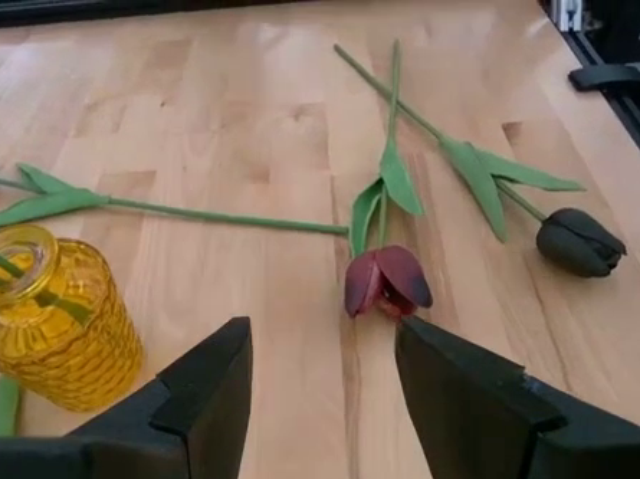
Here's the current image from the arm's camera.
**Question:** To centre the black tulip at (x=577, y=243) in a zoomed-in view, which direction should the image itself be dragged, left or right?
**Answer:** left

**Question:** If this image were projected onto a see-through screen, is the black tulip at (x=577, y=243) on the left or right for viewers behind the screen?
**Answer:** left

